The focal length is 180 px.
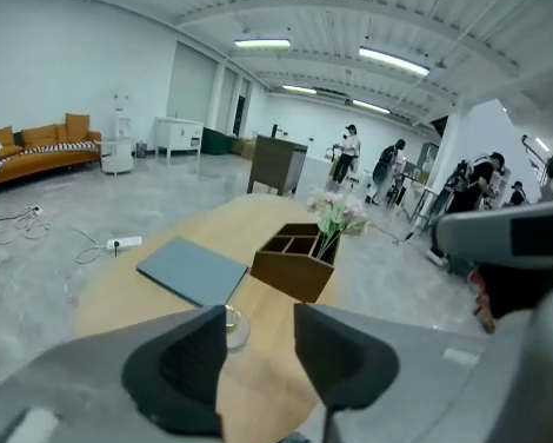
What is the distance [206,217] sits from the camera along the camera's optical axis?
589mm

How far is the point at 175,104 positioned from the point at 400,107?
17.804 feet

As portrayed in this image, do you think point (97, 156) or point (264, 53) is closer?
point (97, 156)

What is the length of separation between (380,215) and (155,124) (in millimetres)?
4471

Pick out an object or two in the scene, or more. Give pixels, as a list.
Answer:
- container [234, 328]

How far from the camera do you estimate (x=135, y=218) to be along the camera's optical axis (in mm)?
1129

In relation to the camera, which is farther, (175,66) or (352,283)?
(175,66)

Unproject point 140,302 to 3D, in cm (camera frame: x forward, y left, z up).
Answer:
(25.4, 24.3, -15.2)

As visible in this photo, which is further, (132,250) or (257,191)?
(257,191)

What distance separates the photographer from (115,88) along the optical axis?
167.9 centimetres

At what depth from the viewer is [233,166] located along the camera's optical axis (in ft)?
11.002

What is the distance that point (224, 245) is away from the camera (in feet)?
1.581

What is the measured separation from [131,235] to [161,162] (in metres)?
2.239

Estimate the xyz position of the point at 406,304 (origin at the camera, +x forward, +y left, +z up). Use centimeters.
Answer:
(114.7, -99.0, -62.4)

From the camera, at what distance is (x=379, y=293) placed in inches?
46.82

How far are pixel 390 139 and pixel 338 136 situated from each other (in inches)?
60.27

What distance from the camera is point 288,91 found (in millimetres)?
4514

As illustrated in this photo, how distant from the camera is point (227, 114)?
4.411m
